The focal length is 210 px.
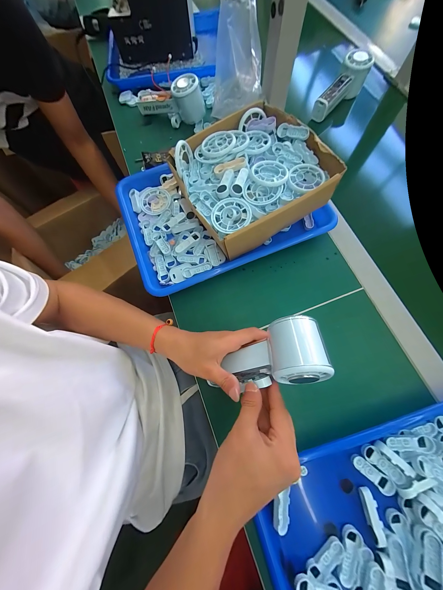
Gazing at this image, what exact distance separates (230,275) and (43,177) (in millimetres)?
1214

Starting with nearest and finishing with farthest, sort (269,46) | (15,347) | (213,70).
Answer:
(15,347), (269,46), (213,70)

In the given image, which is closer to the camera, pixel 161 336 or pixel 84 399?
pixel 84 399

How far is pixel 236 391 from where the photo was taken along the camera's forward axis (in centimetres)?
23.2

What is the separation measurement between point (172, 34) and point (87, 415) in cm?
78.2

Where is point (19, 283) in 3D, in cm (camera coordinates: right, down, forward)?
(-22.1, -1.2, 22.7)

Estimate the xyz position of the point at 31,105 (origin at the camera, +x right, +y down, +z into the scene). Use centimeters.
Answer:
(-47.5, -47.4, 52.2)

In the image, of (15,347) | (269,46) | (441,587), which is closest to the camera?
(15,347)

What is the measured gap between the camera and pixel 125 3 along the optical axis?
0.455 meters

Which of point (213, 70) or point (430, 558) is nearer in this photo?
point (430, 558)

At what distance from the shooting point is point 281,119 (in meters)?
0.333

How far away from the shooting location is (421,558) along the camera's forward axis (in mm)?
217

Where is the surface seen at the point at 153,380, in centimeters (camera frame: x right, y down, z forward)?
(-11.4, 14.4, 34.9)

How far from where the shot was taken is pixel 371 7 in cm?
55.4

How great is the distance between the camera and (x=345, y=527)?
0.795 ft

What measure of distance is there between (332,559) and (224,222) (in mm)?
425

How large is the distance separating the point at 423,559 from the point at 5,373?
1.428 ft

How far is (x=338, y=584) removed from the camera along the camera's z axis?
0.224 meters

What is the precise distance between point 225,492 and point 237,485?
0.52 inches

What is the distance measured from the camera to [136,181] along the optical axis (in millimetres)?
398

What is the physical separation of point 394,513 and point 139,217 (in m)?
0.554

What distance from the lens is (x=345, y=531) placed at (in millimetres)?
241

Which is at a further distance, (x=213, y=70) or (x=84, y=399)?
(x=213, y=70)
